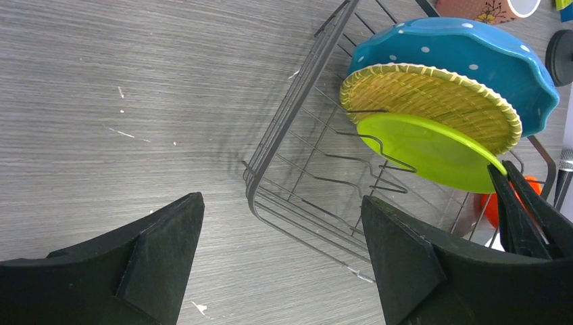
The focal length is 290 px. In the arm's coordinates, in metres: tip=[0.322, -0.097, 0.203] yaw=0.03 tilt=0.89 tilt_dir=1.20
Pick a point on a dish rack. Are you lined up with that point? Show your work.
Dish rack: at (313, 170)
Where the gripper would land if it went straight down: (208, 168)
Offset right in the image ≈ 0.130 m
Offset up in the image ≈ -0.008 m
Image right, in the arm's axes = (cos(yaw), sin(yaw)) = (cos(0.03), sin(0.03)) = (1.000, 0.030)
Image up, in the arm's axes = (-sin(yaw), cos(yaw)) = (-0.030, 1.000)
Move = offset right · image right + offset up · image up = 0.130 · (1.000, 0.030) + (-0.008) · (-0.030, 1.000) = (0.130, -0.004) m
New position = tip + move = (0.322, -0.097) + (0.130, -0.004) = (0.452, -0.101) m
Length of the move = √(0.130² + (-0.004)²) = 0.130 m
Lined up (within 0.02 m)? 0.130 ≥ 0.02, so no
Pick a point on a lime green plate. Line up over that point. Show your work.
Lime green plate: at (450, 159)
Where the gripper would land if it went straight down: (208, 168)
Offset right in the image ≈ 0.216 m
Offset up in the image ≈ 0.011 m
Image right, in the arm's axes = (cos(yaw), sin(yaw)) = (cos(0.03), sin(0.03)) = (1.000, 0.030)
Image up, in the arm's axes = (-sin(yaw), cos(yaw)) = (-0.030, 1.000)
Move = offset right · image right + offset up · image up = 0.216 · (1.000, 0.030) + 0.011 · (-0.030, 1.000) = (0.216, 0.017) m
New position = tip + move = (0.322, -0.097) + (0.216, 0.017) = (0.538, -0.080) m
Length of the move = √(0.216² + 0.017²) = 0.217 m
Lined up already (within 0.02 m)? 0.217 ≥ 0.02, so no
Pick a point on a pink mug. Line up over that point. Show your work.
Pink mug: at (476, 13)
Where the gripper would land if it went straight down: (208, 168)
Offset right in the image ≈ 0.331 m
Offset up in the image ≈ 0.196 m
Image right, in the arm's axes = (cos(yaw), sin(yaw)) = (cos(0.03), sin(0.03)) = (1.000, 0.030)
Image up, in the arm's axes = (-sin(yaw), cos(yaw)) = (-0.030, 1.000)
Move = offset right · image right + offset up · image up = 0.331 · (1.000, 0.030) + 0.196 · (-0.030, 1.000) = (0.325, 0.206) m
New position = tip + move = (0.322, -0.097) + (0.325, 0.206) = (0.647, 0.109) m
Length of the move = √(0.325² + 0.206²) = 0.385 m
Lined up already (within 0.02 m)? 0.385 ≥ 0.02, so no
